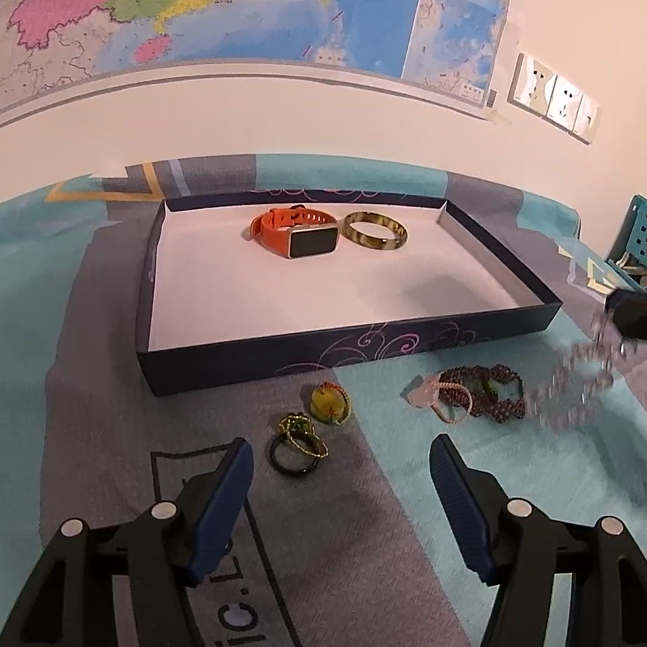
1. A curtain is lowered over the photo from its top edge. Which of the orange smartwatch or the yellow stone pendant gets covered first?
the orange smartwatch
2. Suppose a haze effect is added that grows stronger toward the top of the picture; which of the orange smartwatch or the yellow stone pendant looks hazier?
the orange smartwatch
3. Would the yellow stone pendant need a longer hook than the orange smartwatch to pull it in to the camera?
no
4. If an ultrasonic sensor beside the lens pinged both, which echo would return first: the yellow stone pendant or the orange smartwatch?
the yellow stone pendant
